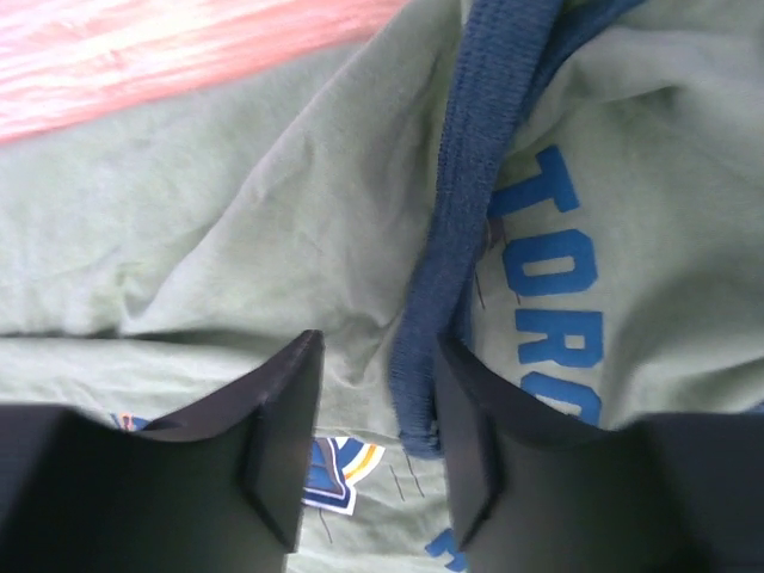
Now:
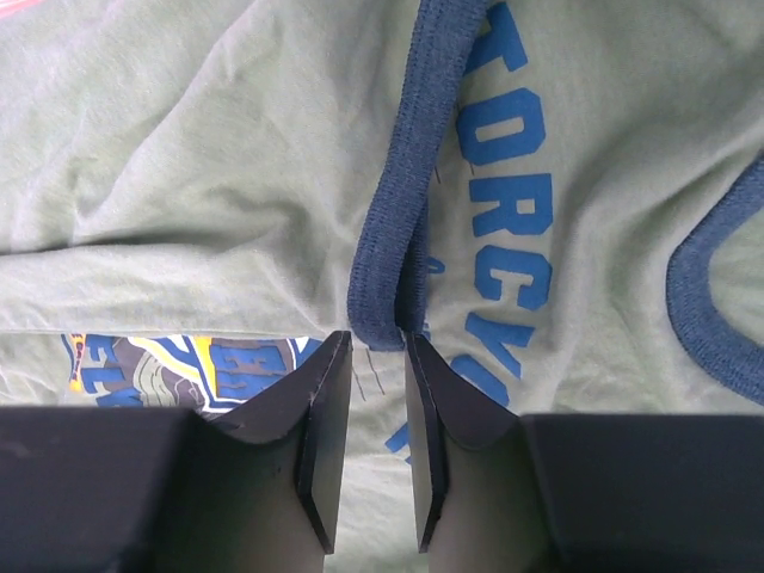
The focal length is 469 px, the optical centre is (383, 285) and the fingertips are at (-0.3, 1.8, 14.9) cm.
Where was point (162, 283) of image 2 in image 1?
[202, 378]
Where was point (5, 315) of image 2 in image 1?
[56, 390]
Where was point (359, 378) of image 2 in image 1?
[398, 479]
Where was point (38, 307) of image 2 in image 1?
[87, 387]
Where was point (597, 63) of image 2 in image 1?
[655, 211]
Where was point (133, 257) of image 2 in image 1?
[175, 355]
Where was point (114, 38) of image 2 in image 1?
[160, 161]
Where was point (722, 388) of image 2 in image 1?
out of view
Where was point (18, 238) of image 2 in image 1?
[70, 324]
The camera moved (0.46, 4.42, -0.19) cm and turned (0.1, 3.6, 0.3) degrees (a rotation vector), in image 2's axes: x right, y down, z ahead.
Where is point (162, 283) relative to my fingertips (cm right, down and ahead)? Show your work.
In image 1: (202, 378)
Lens distortion: small
Corrected for the turn = (202, 378) rotated by (-0.1, -3.6, -0.3) degrees = (168, 382)
Shift in y = 382 - 283 = 99 px
Pixels from centre = 382 - 285 = 97 px
Depth = (focal length * move down - pixels from centre * move ahead) / shift = (469 * 4.42 - 97 * (-0.19)) / 99 = (2072.98 - (-18.43)) / 99 = 2091.41 / 99 = 21.1 cm
Right of the camera = (x - centre x) * depth / focal length = (162 - 383) * 21.1 / 469 = -9.9 cm
Down from the camera = (y - centre y) * depth / focal length = (283 - 285) * 21.1 / 469 = -0.1 cm
From the fingertips = (right, down, depth) - fingertips = (-9.9, -0.1, 21.1) - (-0.3, 1.8, 14.9) = (-9.6, -1.9, 6.2) cm
Between the fingers? no
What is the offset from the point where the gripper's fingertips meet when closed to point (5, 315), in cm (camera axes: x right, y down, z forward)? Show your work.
In image 1: (56, 390)
Lens distortion: small
Corrected for the turn = (56, 390) rotated by (-0.1, -3.6, -0.3) degrees = (11, 398)
Shift in y = 398 - 315 = 83 px
Pixels from centre = 398 - 285 = 113 px
Depth = (focal length * move down - pixels from centre * move ahead) / shift = (469 * 4.42 - 113 * (-0.19)) / 83 = (2072.98 - (-21.47)) / 83 = 2094.45 / 83 = 25.2 cm
Right of the camera: about -20.6 cm
Down from the camera: about 1.6 cm
From the fingertips = (right, down, depth) - fingertips = (-20.6, 1.6, 25.2) - (-0.3, 1.8, 14.9) = (-20.3, -0.2, 10.3) cm
Between the fingers? no
